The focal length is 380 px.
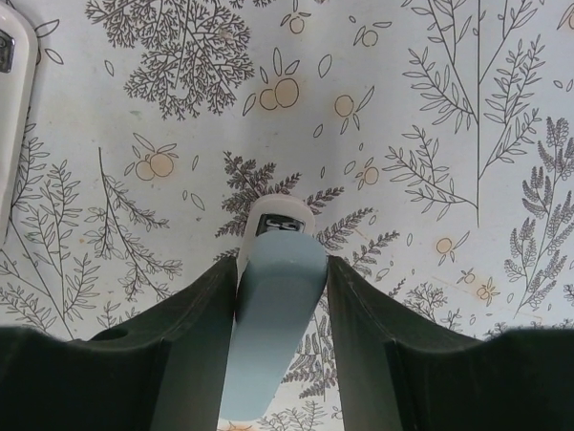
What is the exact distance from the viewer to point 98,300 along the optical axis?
0.602 feet

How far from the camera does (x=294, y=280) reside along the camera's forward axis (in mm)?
124

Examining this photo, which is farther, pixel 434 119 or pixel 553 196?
pixel 553 196

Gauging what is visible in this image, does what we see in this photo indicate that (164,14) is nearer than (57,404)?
No

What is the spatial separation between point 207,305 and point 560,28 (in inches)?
6.62

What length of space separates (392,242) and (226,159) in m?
0.088

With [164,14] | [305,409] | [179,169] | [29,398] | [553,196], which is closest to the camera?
[29,398]

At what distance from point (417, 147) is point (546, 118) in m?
0.058

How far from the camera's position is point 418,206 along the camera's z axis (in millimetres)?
176

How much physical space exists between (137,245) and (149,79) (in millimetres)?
74

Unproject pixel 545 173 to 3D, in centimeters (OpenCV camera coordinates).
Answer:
(12.1, -2.0, 17.4)

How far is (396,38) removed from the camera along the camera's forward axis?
14.3 centimetres

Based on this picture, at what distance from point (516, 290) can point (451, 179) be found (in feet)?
0.271

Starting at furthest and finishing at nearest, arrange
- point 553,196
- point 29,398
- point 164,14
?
1. point 553,196
2. point 164,14
3. point 29,398

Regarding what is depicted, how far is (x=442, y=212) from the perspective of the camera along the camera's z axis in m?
0.178

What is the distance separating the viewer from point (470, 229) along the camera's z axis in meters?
0.184

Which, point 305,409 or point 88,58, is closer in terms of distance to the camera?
point 88,58

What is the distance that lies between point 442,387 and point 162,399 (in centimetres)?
4.3

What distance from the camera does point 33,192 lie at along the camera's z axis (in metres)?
0.157

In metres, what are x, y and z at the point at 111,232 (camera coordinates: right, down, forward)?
(-0.079, 0.008, 0.168)

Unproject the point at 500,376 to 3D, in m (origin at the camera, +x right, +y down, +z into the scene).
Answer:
(0.021, 0.016, 0.036)

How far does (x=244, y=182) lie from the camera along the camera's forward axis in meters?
0.163

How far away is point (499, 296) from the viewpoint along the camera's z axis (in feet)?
0.672
